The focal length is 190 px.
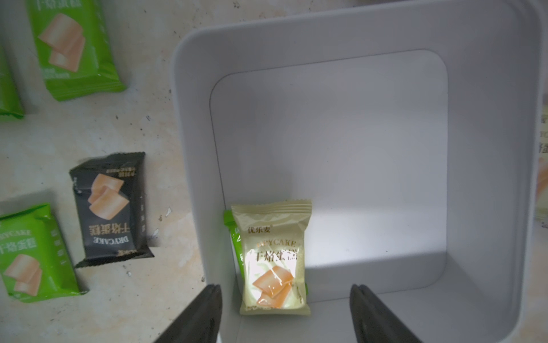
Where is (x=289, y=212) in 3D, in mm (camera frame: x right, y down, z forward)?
(8, 22, 122)

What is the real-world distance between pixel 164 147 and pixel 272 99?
0.090 metres

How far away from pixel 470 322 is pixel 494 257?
0.045 meters

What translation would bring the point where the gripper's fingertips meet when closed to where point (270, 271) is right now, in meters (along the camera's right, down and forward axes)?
(-0.004, 0.008, 0.030)

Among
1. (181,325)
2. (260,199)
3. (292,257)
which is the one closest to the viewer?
(181,325)

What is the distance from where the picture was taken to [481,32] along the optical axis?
4.16 inches

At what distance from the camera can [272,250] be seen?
12.4 centimetres

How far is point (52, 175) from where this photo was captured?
0.151 metres

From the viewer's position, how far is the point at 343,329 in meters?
0.144

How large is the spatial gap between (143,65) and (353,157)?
16.9 centimetres

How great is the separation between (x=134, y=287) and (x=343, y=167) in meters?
0.200

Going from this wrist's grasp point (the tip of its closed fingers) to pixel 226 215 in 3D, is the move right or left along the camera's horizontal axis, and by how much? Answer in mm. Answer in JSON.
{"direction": "left", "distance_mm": 38}

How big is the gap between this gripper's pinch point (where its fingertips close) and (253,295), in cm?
4.2

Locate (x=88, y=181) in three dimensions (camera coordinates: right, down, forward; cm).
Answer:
(-13.9, 0.4, 14.1)

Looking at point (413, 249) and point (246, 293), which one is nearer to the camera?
point (246, 293)

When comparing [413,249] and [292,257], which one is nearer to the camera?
[292,257]

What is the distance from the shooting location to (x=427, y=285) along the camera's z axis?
16.4cm

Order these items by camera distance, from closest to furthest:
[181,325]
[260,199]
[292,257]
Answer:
[181,325] → [292,257] → [260,199]

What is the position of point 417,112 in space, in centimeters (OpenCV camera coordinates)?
(10.8, -4.5, 14.7)

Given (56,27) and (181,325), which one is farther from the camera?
(56,27)

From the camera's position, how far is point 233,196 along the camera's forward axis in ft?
0.488

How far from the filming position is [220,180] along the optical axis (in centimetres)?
14.7

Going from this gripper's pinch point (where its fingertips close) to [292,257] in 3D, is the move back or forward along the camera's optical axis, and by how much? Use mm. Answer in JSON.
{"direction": "forward", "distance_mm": 30}

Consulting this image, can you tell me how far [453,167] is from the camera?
0.146 meters

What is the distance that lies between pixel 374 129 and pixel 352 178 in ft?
0.126

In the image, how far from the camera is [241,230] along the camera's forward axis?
0.122m

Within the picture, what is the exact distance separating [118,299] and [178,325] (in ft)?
0.502
